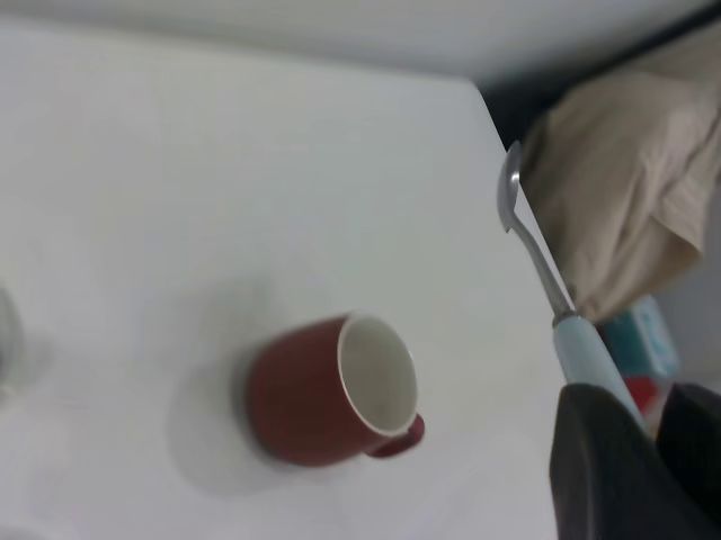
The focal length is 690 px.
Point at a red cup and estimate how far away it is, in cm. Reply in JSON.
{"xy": [331, 388], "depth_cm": 39.3}
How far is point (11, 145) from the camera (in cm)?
38.4
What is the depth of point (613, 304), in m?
1.317
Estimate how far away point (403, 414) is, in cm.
43.1
